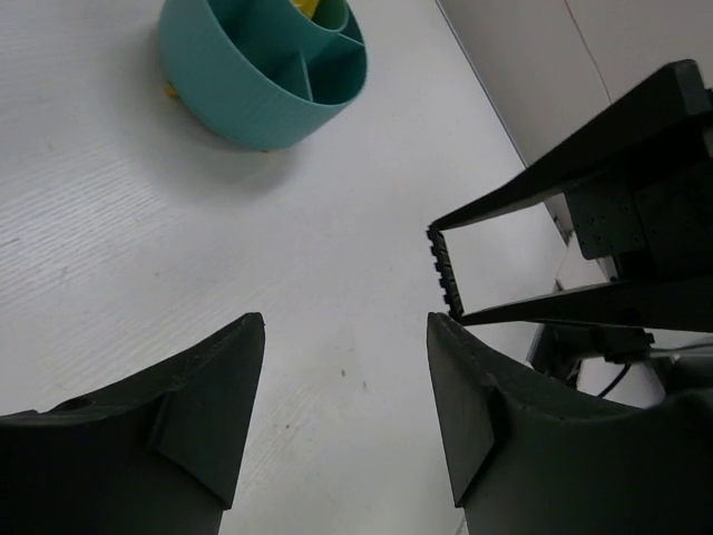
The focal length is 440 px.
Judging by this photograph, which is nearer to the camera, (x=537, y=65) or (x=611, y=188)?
(x=611, y=188)

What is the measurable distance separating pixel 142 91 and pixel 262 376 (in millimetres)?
232

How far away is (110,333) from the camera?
0.27 meters

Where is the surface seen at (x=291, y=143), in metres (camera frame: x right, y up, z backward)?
(-0.057, 0.109, -0.365)

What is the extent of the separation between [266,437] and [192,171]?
0.688 ft

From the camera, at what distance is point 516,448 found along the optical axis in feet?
0.21

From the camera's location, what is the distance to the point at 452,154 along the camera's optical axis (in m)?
0.61

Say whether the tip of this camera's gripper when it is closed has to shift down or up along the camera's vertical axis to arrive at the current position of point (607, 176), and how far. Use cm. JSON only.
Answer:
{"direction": "up", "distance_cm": 6.2}

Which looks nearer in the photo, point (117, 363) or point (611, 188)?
point (611, 188)

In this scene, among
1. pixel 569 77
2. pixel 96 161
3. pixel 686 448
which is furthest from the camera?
pixel 569 77

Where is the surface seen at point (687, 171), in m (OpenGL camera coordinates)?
(0.124, 0.039, -0.163)

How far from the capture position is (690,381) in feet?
3.18

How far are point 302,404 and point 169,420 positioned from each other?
0.926 ft

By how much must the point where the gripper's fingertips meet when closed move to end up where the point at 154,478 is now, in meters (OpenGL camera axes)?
(-0.028, -0.018, 0.078)

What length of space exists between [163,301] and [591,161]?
0.27 m

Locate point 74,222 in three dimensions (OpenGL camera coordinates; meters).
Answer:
(-0.179, 0.032, -0.271)

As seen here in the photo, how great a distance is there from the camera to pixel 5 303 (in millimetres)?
238

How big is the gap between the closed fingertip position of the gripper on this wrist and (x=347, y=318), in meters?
0.26

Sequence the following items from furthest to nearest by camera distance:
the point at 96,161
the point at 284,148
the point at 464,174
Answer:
the point at 464,174 > the point at 284,148 > the point at 96,161

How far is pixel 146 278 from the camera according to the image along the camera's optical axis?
0.959 feet

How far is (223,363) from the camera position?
0.349 ft

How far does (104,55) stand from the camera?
1.020ft

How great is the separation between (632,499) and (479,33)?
0.87 meters

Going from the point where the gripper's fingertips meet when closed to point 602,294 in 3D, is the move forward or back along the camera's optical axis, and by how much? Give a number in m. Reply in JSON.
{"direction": "forward", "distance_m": 0.030}

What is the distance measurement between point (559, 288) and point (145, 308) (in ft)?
2.18

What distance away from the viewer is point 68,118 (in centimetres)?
28.4

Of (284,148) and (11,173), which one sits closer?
(11,173)
